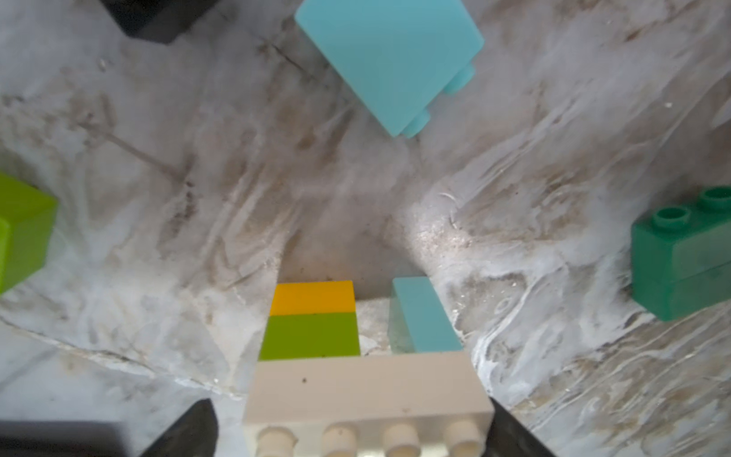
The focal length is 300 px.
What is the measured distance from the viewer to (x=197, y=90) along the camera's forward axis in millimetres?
91

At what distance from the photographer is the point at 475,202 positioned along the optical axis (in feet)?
0.383

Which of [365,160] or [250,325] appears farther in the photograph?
[250,325]

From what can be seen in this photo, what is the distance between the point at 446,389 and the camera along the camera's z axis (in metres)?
0.082

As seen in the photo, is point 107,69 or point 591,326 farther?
point 591,326

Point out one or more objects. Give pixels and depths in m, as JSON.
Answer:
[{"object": "light blue brick", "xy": [423, 317], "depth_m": 0.108}, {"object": "white brick", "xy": [367, 391], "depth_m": 0.080}]

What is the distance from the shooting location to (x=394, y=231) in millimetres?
118

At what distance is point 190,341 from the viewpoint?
5.07 inches

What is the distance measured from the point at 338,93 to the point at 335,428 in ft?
0.294

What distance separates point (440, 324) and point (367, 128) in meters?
0.068

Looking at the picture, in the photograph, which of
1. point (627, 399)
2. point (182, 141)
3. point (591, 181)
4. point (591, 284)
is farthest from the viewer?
point (627, 399)

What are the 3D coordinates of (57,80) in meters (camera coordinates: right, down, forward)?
(-0.092, -0.041, 0.086)

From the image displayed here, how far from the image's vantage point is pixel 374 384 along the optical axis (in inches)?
3.21

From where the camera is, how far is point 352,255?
120 mm

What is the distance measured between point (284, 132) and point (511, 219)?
0.090 m

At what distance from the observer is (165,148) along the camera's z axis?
97 millimetres

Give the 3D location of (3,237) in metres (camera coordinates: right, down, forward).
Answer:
(-0.109, 0.002, 0.083)
